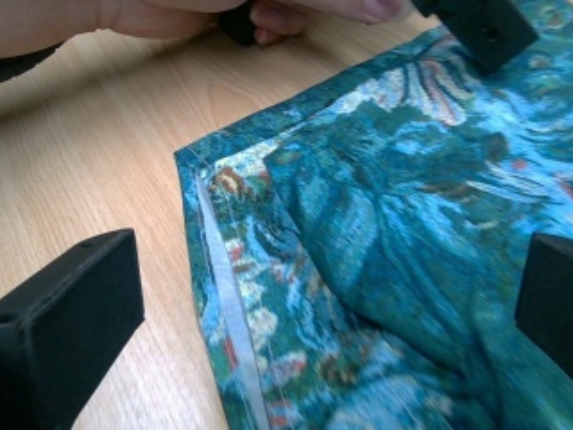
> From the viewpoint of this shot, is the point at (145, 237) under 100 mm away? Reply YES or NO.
NO.
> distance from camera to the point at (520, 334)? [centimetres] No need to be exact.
Depth: 11 cm.
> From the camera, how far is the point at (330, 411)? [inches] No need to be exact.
Somewhere near 4 in.
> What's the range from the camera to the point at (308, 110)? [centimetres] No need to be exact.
18 cm, roughly.
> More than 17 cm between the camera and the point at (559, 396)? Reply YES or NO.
NO.
